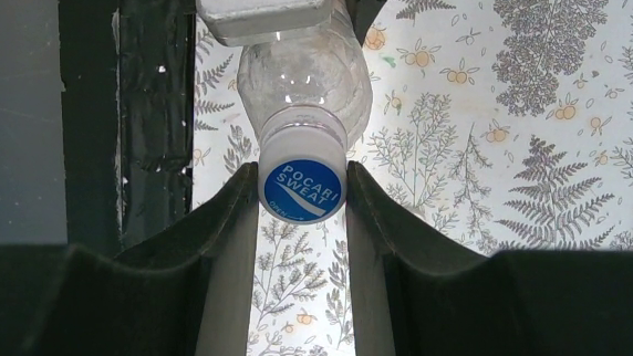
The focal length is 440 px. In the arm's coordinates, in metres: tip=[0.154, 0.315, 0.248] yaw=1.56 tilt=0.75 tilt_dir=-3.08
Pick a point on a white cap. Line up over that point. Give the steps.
White cap: at (303, 138)
Where the gripper would land: (304, 172)
Gap right in the picture ~ 0.001 m
Gap up in the picture ~ 0.014 m
Picture right, in the arm's axes = (cos(yaw), sin(yaw)) = (cos(1.56), sin(1.56)) = (0.011, 1.000)
Picture up, in the arm's axes = (-sin(yaw), cos(yaw)) = (-1.000, 0.011)
Move = gap right * picture right + gap up * picture up = 0.001 * (0.011, 1.000) + 0.014 * (-1.000, 0.011) = (-0.014, 0.001) m
New position = tip + move = (0.154, 0.315) + (-0.014, 0.001) = (0.140, 0.316) m
Length of the move = sqrt((-0.014)**2 + 0.001**2) = 0.014 m
Lined up before moving (within 0.02 m)? 0.014 < 0.02, so yes
